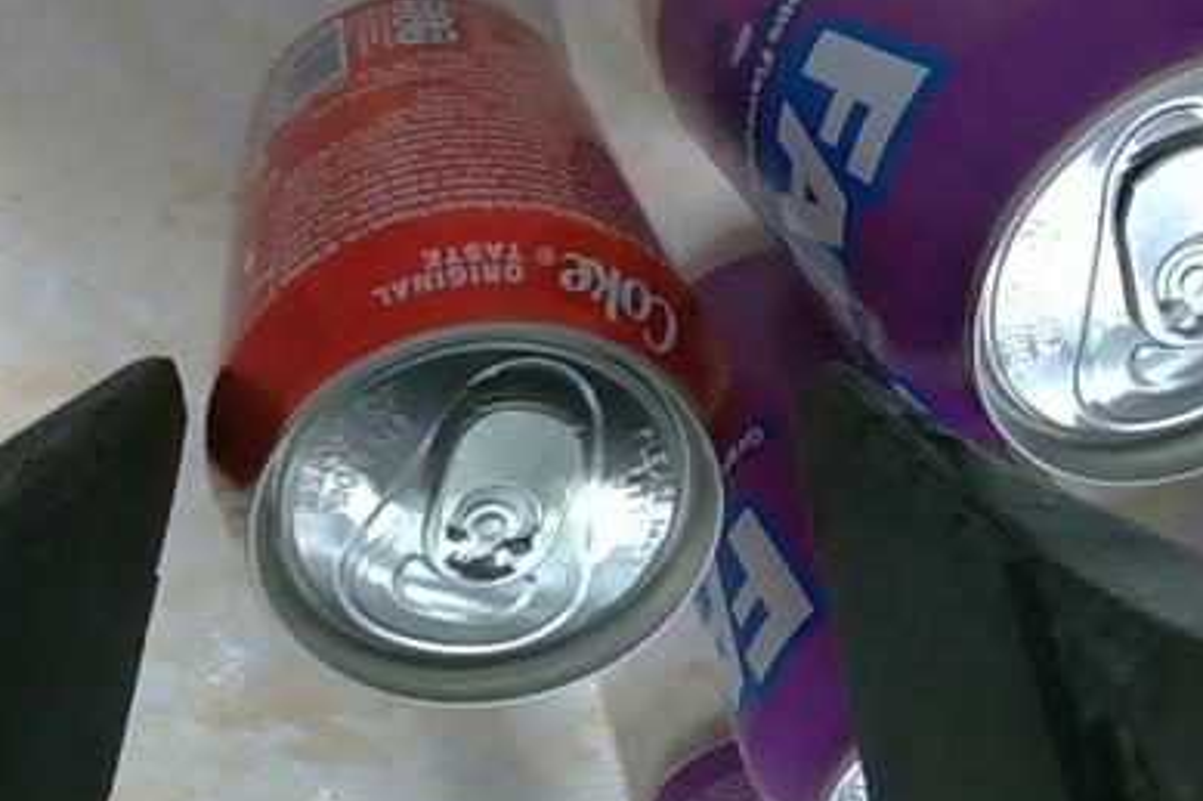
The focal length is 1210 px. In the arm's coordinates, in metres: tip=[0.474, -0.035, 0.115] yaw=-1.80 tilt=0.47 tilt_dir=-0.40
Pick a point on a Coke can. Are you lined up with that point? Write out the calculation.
Coke can: at (462, 456)
Where the gripper would land: (490, 398)
Error right in the image ≈ -0.004 m
Error up in the image ≈ 0.004 m
Image right, in the arm's axes = (cos(yaw), sin(yaw)) = (cos(-1.80), sin(-1.80)) = (-0.227, -0.974)
Image up, in the arm's axes = (-sin(yaw), cos(yaw)) = (0.974, -0.227)
Move = error right × image right + error up × image up = -0.004 × (-0.227, -0.974) + 0.004 × (0.974, -0.227) = (0.005, 0.003) m
New position = tip + move = (0.474, -0.035) + (0.005, 0.003) = (0.479, -0.032) m
Distance to move = √(0.005² + 0.003²) = 0.006 m
Lined up (within 0.02 m)? 0.006 < 0.02, so yes
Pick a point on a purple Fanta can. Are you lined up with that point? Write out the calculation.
Purple Fanta can: at (765, 613)
Where the gripper would land: (490, 398)
Error right in the image ≈ 0.042 m
Error up in the image ≈ -0.047 m
Image right, in the arm's axes = (cos(yaw), sin(yaw)) = (cos(-1.80), sin(-1.80)) = (-0.227, -0.974)
Image up, in the arm's axes = (-sin(yaw), cos(yaw)) = (0.974, -0.227)
Move = error right × image right + error up × image up = 0.042 × (-0.227, -0.974) + (-0.047) × (0.974, -0.227) = (-0.055, -0.030) m
New position = tip + move = (0.474, -0.035) + (-0.055, -0.030) = (0.419, -0.065) m
Distance to move = √((-0.055)² + (-0.030)²) = 0.063 m
Lined up (within 0.02 m)? 0.063 ≥ 0.02, so no
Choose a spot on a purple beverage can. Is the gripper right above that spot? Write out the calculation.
Purple beverage can: at (1090, 177)
Where the gripper would land: (490, 398)
Error right in the image ≈ 0.062 m
Error up in the image ≈ 0.032 m
Image right, in the arm's axes = (cos(yaw), sin(yaw)) = (cos(-1.80), sin(-1.80)) = (-0.227, -0.974)
Image up, in the arm's axes = (-sin(yaw), cos(yaw)) = (0.974, -0.227)
Move = error right × image right + error up × image up = 0.062 × (-0.227, -0.974) + 0.032 × (0.974, -0.227) = (0.017, -0.068) m
New position = tip + move = (0.474, -0.035) + (0.017, -0.068) = (0.491, -0.103) m
Distance to move = √(0.017² + (-0.068)²) = 0.070 m
Lined up (within 0.02 m)? 0.070 ≥ 0.02, so no
